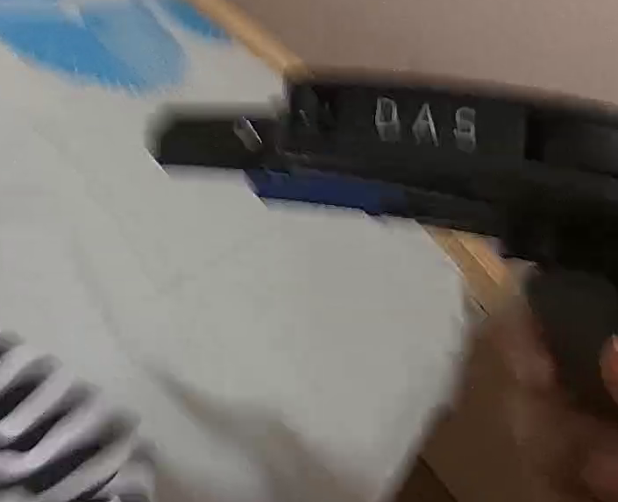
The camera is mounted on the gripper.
> Would the surface at (x=522, y=177) be farther from the viewpoint than the surface at (x=444, y=335)? (yes/no)
No
> 400 mm: is the surface at (x=616, y=59) farther than that from the camera? (yes/no)
Yes
> Which one's further back, the surface at (x=160, y=496) or the surface at (x=512, y=14)?
The surface at (x=512, y=14)
> What depth would a depth sensor at the camera report for the surface at (x=297, y=443)?
410 mm
> What's the straight distance from the surface at (x=512, y=14) over to the surface at (x=171, y=357)?
887 mm
> camera to the surface at (x=171, y=357) distance pls
387 mm
> Any idea how far the surface at (x=297, y=443) is from the surface at (x=522, y=177)?
313 mm
